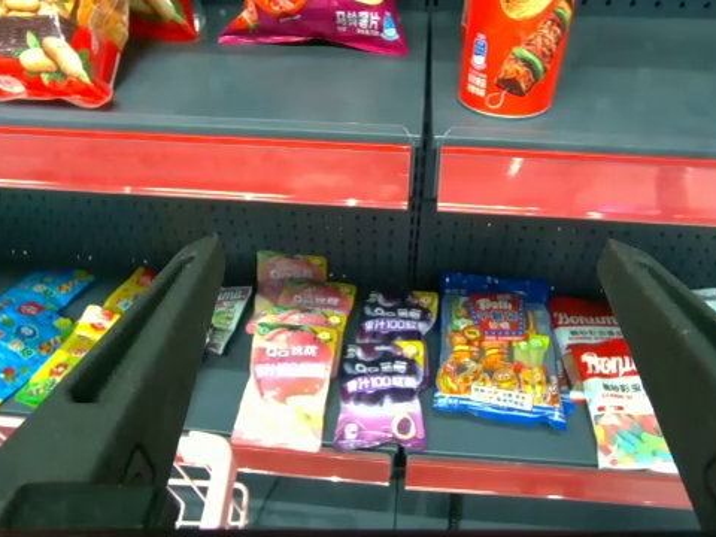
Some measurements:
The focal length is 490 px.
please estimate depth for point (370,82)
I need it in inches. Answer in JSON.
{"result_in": 14.6}

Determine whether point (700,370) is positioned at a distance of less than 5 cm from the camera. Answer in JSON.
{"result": false}

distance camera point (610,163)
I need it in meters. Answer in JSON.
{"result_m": 0.278}

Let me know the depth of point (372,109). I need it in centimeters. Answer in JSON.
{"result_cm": 33.2}

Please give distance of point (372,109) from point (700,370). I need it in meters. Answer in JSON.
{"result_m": 0.283}

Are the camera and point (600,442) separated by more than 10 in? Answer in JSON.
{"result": true}

